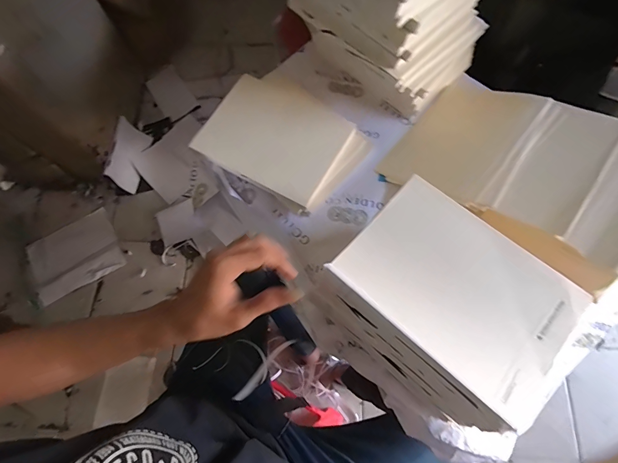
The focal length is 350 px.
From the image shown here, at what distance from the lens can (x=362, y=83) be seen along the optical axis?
656mm

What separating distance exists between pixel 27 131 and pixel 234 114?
0.86m

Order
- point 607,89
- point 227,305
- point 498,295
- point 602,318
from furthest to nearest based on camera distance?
point 607,89 → point 602,318 → point 498,295 → point 227,305

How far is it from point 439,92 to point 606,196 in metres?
0.31

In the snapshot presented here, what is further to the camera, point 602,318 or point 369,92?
point 369,92

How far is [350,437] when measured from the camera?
1.857ft

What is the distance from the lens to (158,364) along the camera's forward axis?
115.1cm

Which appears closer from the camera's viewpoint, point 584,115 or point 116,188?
point 584,115

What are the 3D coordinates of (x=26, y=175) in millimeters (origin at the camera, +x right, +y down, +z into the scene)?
(-1037, -204, 1277)

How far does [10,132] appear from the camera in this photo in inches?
41.11

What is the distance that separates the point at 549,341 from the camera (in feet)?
1.10

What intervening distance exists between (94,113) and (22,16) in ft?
1.25

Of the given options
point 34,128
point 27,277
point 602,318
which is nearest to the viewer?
point 602,318

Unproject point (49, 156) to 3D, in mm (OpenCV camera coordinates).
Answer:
(-880, -255, 1182)

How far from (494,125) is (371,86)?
232mm

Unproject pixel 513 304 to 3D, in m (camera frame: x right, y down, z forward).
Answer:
(0.211, 0.076, 0.360)

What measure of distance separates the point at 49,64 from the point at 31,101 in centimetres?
11.8

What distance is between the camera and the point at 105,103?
1233 mm

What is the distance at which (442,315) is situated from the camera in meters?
0.36

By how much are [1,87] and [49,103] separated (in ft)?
0.40

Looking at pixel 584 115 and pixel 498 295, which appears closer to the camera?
pixel 498 295

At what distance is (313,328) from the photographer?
51.9 centimetres

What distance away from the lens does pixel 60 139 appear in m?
1.11
